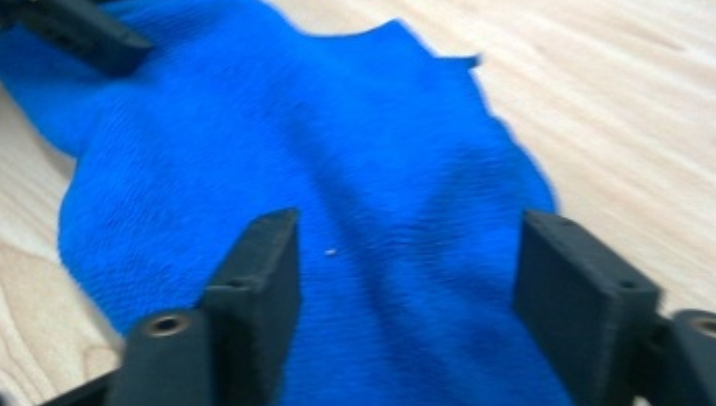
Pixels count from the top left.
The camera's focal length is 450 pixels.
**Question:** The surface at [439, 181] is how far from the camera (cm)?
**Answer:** 15.3 centimetres

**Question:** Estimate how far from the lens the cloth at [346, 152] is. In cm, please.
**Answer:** 16.3 centimetres

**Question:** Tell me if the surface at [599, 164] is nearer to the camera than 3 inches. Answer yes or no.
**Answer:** no

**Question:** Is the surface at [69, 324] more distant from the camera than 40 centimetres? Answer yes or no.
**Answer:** no

